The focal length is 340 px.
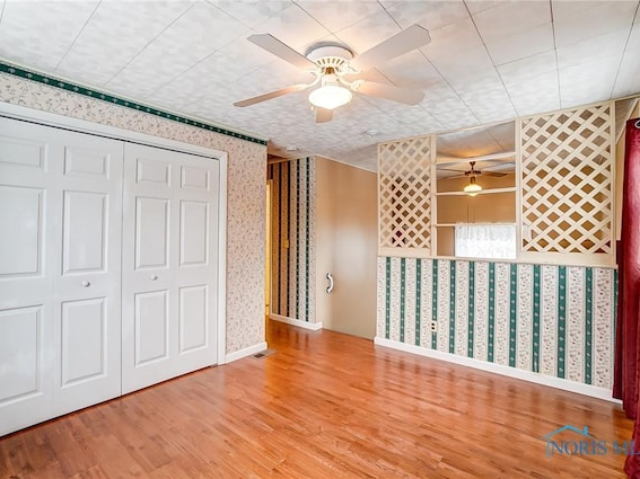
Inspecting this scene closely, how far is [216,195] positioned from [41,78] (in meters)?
1.52

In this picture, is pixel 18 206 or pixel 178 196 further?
pixel 178 196

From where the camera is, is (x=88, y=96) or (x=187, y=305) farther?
(x=187, y=305)

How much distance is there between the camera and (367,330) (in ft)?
17.0

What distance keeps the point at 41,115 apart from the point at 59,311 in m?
1.35

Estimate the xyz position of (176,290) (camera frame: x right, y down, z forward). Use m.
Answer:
(-1.30, 0.46, 2.98)

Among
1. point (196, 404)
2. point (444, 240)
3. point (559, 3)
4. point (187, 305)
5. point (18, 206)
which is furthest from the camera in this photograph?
point (444, 240)

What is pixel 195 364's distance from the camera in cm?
313

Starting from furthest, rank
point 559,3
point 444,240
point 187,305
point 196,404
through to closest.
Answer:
point 444,240, point 187,305, point 196,404, point 559,3

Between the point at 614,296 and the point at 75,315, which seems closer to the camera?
the point at 75,315

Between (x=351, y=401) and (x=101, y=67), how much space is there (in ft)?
9.76

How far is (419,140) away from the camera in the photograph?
12.3 feet

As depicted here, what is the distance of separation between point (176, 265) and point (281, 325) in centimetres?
225

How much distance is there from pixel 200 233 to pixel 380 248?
6.78ft

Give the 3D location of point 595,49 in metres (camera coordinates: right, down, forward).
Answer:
(1.57, -1.09, 1.99)

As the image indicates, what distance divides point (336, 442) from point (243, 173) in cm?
261

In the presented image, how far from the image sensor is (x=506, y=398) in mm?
2781

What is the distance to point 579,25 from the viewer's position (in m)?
1.77

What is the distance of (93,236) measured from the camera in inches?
95.9

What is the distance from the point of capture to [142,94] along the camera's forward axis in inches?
99.9

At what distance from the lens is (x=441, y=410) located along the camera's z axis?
2.54 m

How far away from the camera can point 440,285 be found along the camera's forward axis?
363 cm

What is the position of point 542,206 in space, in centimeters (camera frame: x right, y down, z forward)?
(207, -31, 323)
